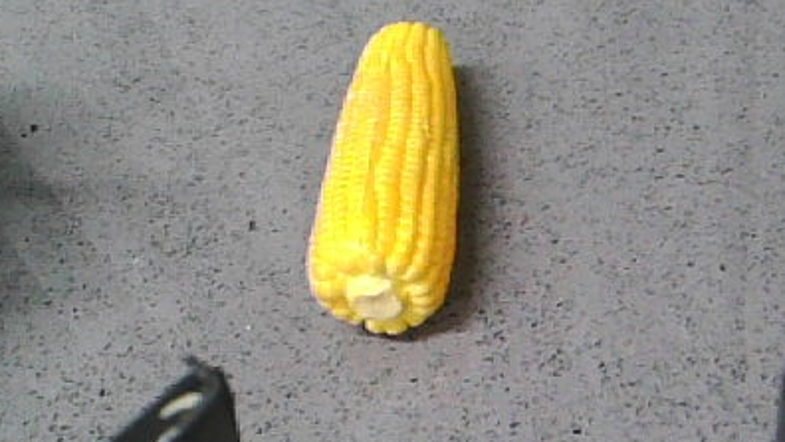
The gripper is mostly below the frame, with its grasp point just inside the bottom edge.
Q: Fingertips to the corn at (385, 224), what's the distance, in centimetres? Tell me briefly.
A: Looks like 22.0 cm.
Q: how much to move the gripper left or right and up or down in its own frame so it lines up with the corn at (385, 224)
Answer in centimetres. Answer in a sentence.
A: Shift 3.8 cm to the left and 6.5 cm down.
